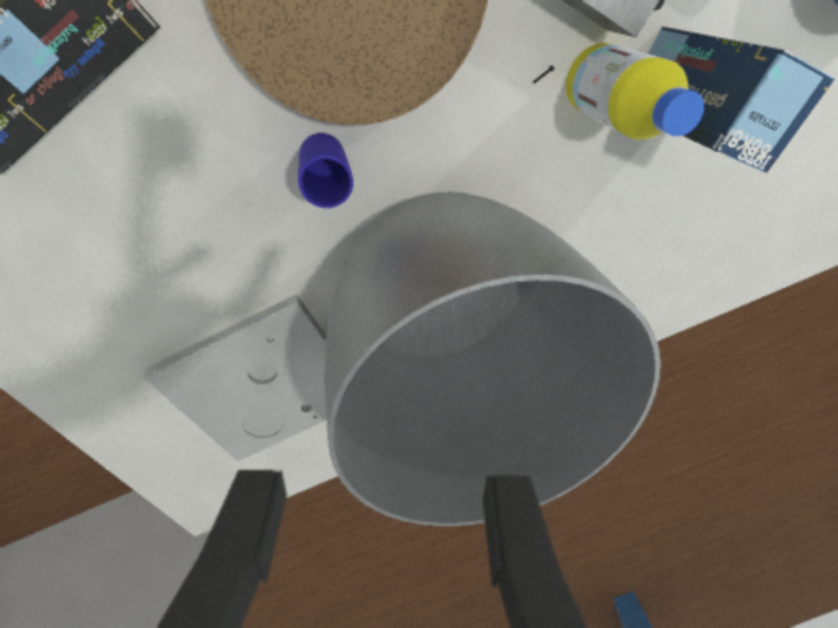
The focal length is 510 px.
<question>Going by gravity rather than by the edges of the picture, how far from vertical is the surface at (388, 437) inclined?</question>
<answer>Roughly 4 deg</answer>
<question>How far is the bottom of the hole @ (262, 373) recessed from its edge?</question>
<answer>Roughly 7 mm</answer>
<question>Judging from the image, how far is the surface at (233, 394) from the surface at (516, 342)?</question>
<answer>Roughly 314 mm</answer>
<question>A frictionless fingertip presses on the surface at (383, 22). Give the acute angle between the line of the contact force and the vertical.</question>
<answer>Roughly 0 deg</answer>
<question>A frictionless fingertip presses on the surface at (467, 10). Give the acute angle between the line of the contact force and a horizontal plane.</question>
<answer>Roughly 53 deg</answer>
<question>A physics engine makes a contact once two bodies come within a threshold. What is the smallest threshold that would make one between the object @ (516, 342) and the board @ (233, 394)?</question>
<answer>Roughly 25 mm</answer>
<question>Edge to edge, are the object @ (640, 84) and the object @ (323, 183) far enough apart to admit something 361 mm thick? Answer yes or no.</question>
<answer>No</answer>
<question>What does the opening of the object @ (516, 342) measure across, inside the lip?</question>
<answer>Roughly 246 mm</answer>
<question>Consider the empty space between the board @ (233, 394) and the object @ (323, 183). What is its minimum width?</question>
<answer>Roughly 123 mm</answer>
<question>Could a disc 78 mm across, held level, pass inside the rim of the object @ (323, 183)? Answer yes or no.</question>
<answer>No</answer>
